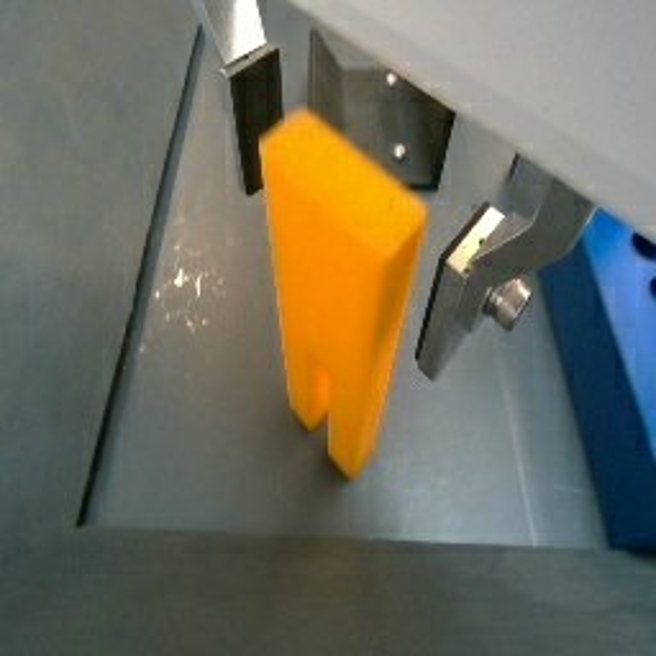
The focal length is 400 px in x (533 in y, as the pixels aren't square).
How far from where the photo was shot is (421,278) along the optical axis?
292 mm

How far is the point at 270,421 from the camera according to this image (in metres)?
0.249

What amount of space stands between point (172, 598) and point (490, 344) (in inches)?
8.58

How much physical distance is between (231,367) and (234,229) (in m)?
0.092

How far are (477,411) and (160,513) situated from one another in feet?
0.642

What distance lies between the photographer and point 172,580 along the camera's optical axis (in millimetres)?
180

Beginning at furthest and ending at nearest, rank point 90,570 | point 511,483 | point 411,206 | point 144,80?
1. point 144,80
2. point 511,483
3. point 90,570
4. point 411,206

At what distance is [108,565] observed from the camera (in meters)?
0.188

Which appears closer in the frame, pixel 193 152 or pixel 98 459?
pixel 98 459

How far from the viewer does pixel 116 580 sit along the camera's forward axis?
17.8 cm

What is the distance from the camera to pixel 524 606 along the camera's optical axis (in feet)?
0.568

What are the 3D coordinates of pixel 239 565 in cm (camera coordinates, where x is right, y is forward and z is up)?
(-3.9, 19.3, -8.6)

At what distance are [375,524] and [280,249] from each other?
0.446 feet

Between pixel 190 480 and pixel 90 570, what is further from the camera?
pixel 190 480

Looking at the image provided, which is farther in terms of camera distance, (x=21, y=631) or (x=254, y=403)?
(x=254, y=403)

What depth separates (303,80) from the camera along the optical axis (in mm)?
389

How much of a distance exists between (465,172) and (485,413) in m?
0.164

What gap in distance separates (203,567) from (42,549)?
0.277 ft

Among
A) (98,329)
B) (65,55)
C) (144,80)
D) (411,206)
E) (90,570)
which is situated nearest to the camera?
(411,206)

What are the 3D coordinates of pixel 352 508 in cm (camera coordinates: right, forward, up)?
(1.8, 22.7, -7.7)

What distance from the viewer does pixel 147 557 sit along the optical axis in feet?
0.641

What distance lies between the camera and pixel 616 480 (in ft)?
0.696

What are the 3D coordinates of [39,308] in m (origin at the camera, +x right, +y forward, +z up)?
(-0.163, 0.230, 0.008)
